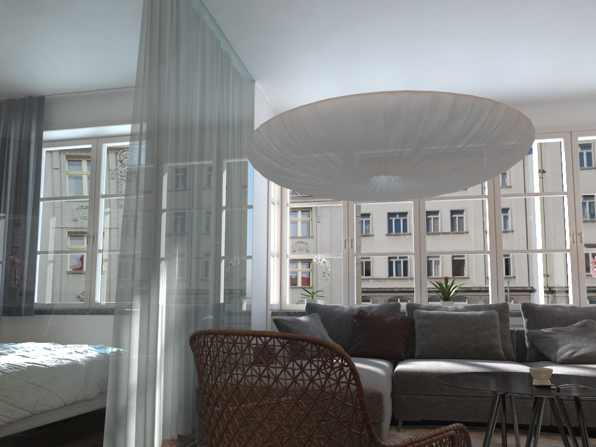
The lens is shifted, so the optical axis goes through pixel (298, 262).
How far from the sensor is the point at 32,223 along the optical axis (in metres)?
1.79

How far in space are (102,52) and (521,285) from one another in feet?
186

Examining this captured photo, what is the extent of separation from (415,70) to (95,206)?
3088 millimetres

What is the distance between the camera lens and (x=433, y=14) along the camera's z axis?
347cm

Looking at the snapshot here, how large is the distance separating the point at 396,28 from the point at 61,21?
243cm

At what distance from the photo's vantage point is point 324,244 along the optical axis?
6332cm

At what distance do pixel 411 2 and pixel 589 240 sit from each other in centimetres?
5239

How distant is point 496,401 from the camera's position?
2.29 metres

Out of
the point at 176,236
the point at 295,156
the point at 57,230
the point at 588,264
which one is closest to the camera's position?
the point at 57,230

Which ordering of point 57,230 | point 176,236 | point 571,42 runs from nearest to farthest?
point 57,230 < point 176,236 < point 571,42

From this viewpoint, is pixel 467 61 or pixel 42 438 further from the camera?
pixel 467 61

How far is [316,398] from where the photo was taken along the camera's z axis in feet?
4.02

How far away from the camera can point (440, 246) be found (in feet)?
191

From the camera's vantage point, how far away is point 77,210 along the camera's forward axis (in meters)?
2.04

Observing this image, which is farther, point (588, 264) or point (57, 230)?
point (588, 264)

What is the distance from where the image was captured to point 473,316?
4.05 m

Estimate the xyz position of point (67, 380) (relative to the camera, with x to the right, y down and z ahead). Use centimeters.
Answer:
(-88, 45, 196)

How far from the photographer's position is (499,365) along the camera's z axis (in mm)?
3501

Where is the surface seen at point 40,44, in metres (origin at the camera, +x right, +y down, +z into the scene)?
(-0.93, -0.78, 1.85)

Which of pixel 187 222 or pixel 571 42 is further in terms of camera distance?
pixel 571 42

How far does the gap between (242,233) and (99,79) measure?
1.97 metres

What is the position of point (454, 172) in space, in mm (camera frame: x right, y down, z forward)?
(757, -434, 2493)

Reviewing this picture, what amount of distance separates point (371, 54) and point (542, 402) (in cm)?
283
